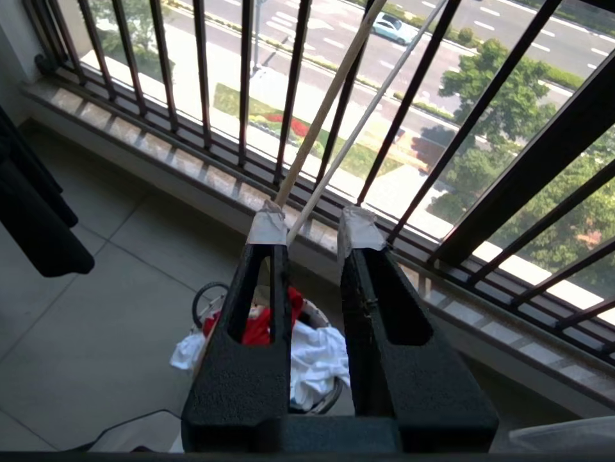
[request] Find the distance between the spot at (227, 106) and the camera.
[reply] 1.163 m
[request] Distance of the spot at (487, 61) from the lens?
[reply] 0.734 m
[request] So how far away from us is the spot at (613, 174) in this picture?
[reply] 0.770 m
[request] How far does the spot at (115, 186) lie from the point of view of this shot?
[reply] 1.533 m
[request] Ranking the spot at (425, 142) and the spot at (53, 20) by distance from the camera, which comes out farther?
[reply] the spot at (53, 20)
